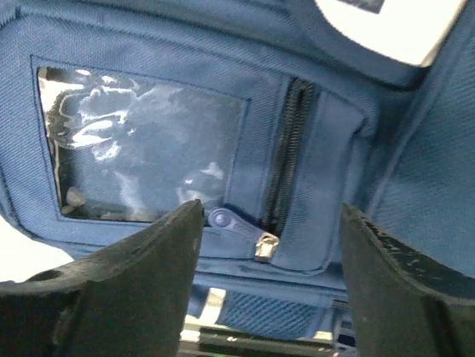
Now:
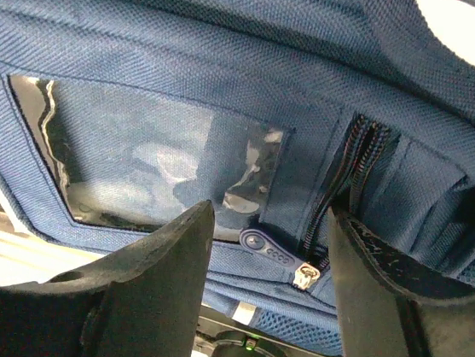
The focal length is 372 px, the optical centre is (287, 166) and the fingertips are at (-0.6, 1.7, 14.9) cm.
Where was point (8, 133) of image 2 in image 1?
[23, 122]
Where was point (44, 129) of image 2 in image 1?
[55, 117]
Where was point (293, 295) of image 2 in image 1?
[257, 269]
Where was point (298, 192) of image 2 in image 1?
[255, 161]
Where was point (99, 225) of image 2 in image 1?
[83, 218]
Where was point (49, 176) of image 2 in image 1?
[50, 165]
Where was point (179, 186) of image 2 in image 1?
[157, 170]
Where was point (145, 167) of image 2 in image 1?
[133, 154]
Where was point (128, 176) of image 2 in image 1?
[116, 165]
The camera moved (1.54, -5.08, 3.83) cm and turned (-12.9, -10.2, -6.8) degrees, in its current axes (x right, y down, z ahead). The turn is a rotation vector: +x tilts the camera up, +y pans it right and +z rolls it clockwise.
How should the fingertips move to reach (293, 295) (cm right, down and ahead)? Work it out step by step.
Match in image 1: (257, 269)
Lens distortion: small
Without the rotation = (257, 269) rotated by (12.9, 10.2, 6.8) degrees = (317, 182)
Parallax in y = 182 - 295 = -113 px
Pixels from centre = 182 - 166 = 16 px
Depth = (focal length * move down - pixels from centre * move ahead) / parallax = (372 * (-5.08) - 16 * 3.83) / (-113) = (-1889.76 - 61.28) / (-113) = -1951.04 / (-113) = 17.3 cm
Right of the camera = (x - centre x) * depth / focal length = (293 - 287) * 17.3 / 372 = 0.3 cm
Down from the camera = (y - centre y) * depth / focal length = (295 - 166) * 17.3 / 372 = 6.0 cm
Offset = (right, down, depth) - fingertips = (0.3, 6.0, 17.3) - (-0.6, 1.7, 14.9) = (0.9, 4.3, 2.4) cm
Between the fingers? no
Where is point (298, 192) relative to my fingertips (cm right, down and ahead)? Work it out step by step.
Match in image 1: (255, 161)
Lens distortion: small
Without the rotation = (255, 161) rotated by (12.9, 10.2, 6.8) degrees = (328, 76)
Parallax in y = 76 - 192 = -116 px
Pixels from centre = 76 - 166 = -90 px
Depth = (focal length * move down - pixels from centre * move ahead) / parallax = (372 * (-5.08) - (-90) * 3.83) / (-116) = (-1889.76 - (-344.7)) / (-116) = -1545.06 / (-116) = 13.3 cm
Right of the camera = (x - centre x) * depth / focal length = (298 - 287) * 13.3 / 372 = 0.4 cm
Down from the camera = (y - centre y) * depth / focal length = (192 - 166) * 13.3 / 372 = 0.9 cm
Offset = (right, down, depth) - fingertips = (0.4, 0.9, 13.3) - (-0.6, 1.7, 14.9) = (1.0, -0.8, -1.6) cm
Between the fingers? maybe
